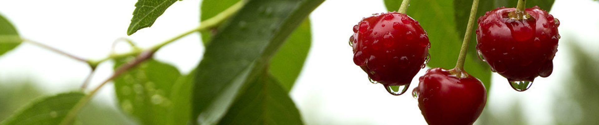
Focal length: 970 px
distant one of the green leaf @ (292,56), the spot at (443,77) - The green leaf @ (292,56)
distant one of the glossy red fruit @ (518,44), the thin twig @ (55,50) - The thin twig
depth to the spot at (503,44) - 8in
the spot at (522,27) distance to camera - 8in
